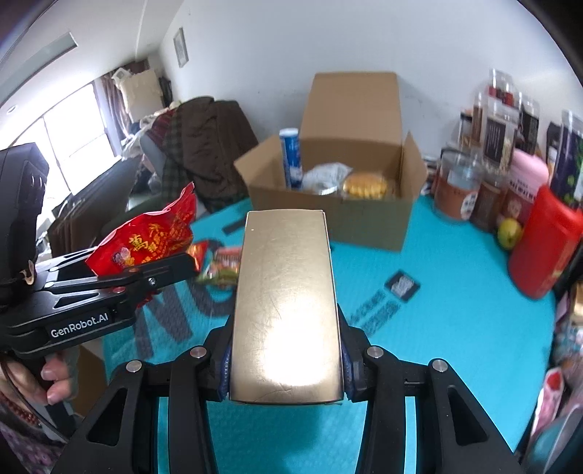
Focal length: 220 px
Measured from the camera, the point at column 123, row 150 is 1.38m away.
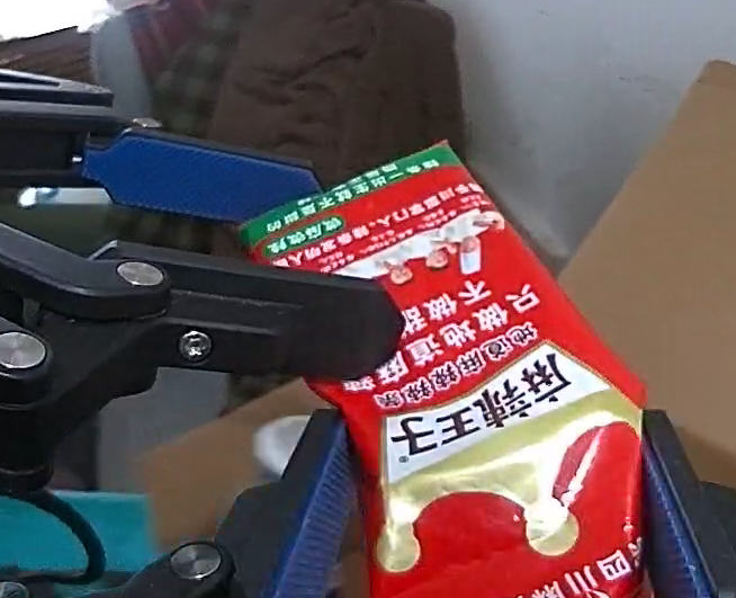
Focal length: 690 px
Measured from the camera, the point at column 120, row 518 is 0.36m away.
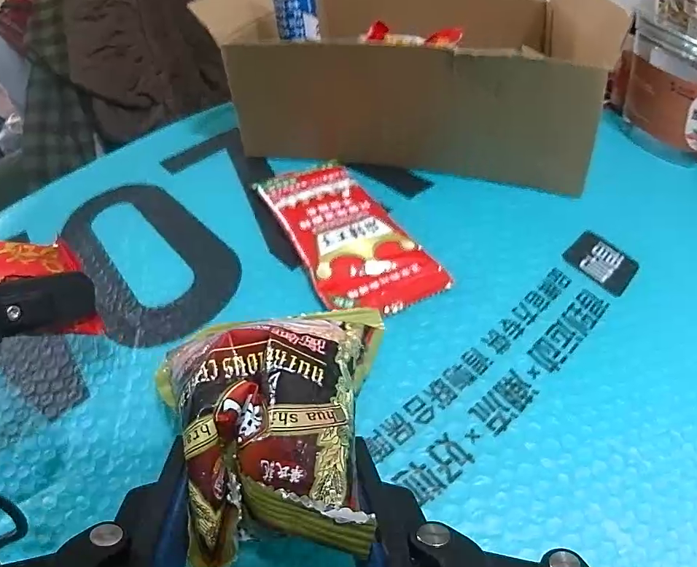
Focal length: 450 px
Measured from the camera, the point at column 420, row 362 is 0.18m away.
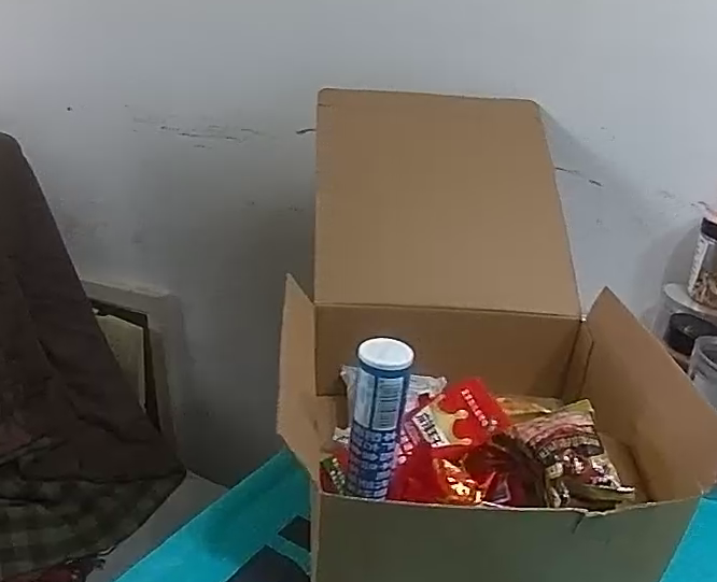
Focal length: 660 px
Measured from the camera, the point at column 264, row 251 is 0.88m away.
